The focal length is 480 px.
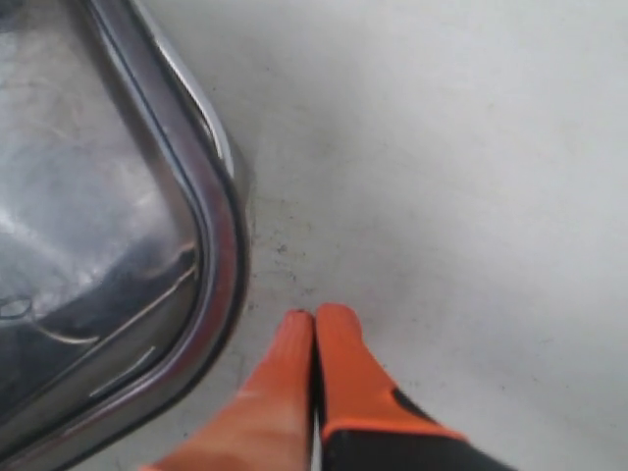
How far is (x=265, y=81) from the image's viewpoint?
18.6 centimetres

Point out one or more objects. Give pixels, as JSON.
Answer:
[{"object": "lid", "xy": [89, 206]}]

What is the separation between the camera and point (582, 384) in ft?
0.574

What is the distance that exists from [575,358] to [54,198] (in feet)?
0.662

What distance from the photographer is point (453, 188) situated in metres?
0.178

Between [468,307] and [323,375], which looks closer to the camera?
[323,375]

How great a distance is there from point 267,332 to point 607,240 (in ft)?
0.421

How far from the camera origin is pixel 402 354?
0.601 feet

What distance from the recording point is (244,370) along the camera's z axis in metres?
0.191

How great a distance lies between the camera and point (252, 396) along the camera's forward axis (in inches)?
3.11

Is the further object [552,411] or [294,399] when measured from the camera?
[552,411]

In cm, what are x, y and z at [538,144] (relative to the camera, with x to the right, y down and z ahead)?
(8.1, -2.5, 17.4)

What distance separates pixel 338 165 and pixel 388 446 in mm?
130

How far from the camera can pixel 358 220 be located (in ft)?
0.602

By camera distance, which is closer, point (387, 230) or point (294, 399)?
point (294, 399)

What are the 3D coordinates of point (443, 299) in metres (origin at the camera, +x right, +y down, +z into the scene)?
(0.048, 0.032, 0.180)

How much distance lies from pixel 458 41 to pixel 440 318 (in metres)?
0.102

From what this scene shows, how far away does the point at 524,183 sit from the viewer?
17.5 centimetres
